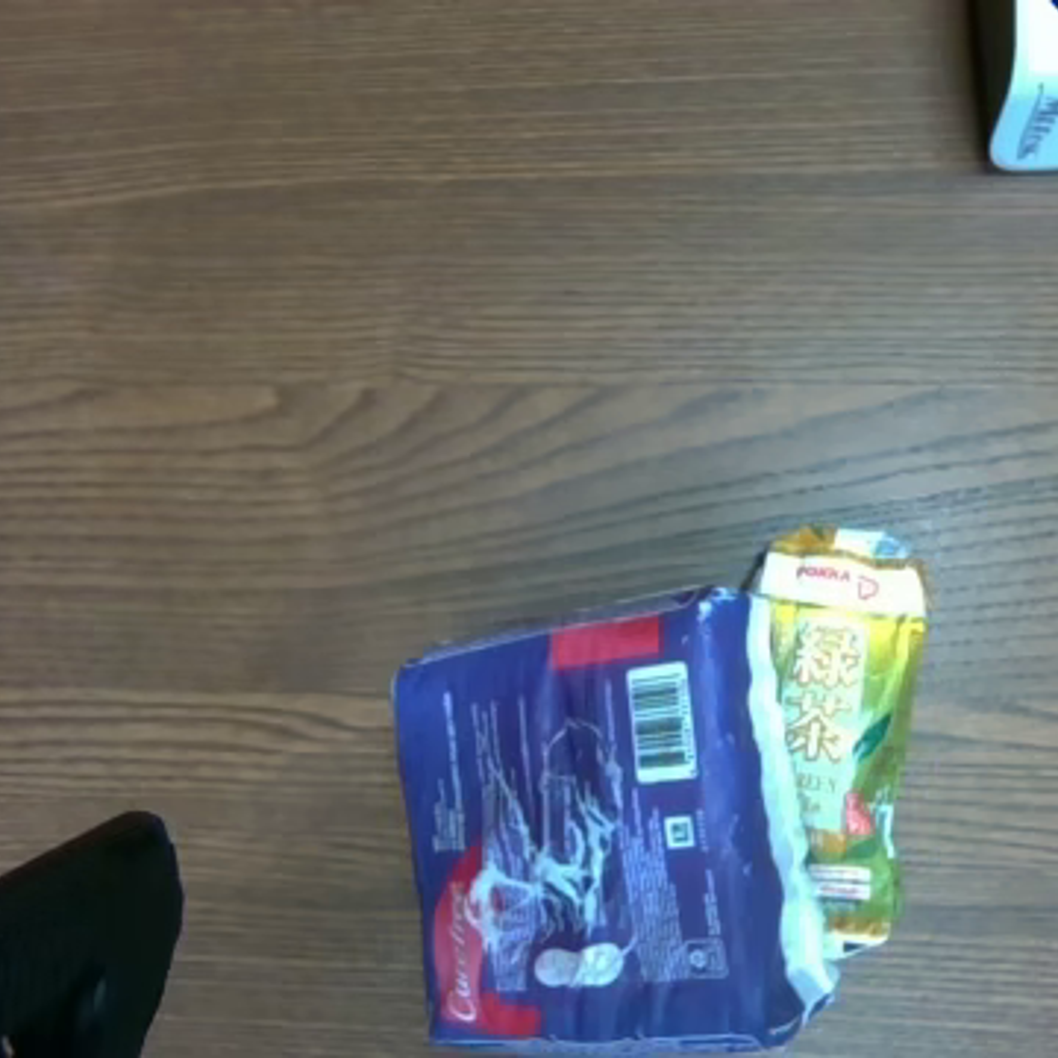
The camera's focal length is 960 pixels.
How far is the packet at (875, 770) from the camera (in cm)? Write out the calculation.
Physical size ~ 12.7 cm
Edge pixels: (827, 529), (902, 901)
Size in the image = sqrt((902 - 827)**2 + (901 - 529)**2) = 379 px
Depth = focal length * physical size / size in the image = 960 * 12.7 / 379 = 32.2 cm
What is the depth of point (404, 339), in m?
0.389
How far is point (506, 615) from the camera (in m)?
0.369
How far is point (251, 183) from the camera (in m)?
0.404
